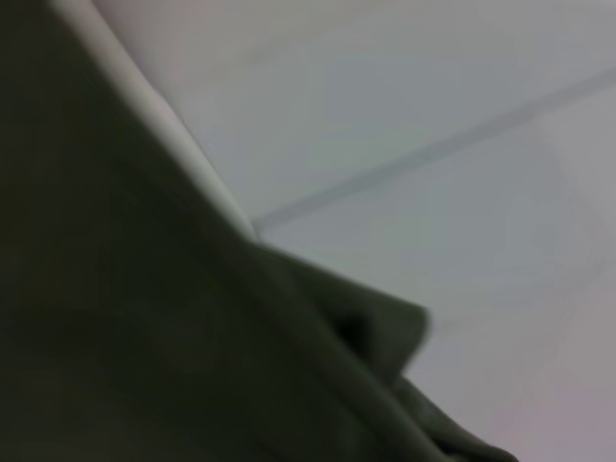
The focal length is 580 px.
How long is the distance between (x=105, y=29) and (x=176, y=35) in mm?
109

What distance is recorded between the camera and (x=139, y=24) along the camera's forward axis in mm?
855

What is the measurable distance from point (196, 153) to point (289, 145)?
188mm

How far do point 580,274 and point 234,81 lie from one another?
63.4 centimetres

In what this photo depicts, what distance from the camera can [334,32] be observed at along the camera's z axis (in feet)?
3.128

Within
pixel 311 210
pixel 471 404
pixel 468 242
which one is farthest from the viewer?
pixel 311 210

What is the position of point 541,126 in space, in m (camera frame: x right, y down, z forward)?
(0.437, -0.198, 1.079)

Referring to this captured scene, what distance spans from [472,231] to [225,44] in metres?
0.517

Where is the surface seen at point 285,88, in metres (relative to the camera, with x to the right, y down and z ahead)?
(-0.028, -0.255, 1.017)

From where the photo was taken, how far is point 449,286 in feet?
3.229

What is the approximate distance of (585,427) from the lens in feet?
2.660

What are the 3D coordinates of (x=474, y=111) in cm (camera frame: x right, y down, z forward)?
(33.8, -24.1, 114.8)

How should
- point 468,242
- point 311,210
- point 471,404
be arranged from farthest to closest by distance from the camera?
point 311,210
point 468,242
point 471,404

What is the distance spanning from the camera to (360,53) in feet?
3.274

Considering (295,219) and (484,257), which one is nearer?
(484,257)

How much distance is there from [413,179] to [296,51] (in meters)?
0.337

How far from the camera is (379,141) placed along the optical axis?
46.01 inches

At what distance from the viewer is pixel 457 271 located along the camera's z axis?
39.06 inches

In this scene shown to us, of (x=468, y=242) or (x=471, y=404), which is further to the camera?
(x=468, y=242)

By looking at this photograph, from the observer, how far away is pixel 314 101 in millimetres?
1056

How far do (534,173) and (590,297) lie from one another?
248mm

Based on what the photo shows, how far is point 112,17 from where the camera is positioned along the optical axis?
32.77 inches
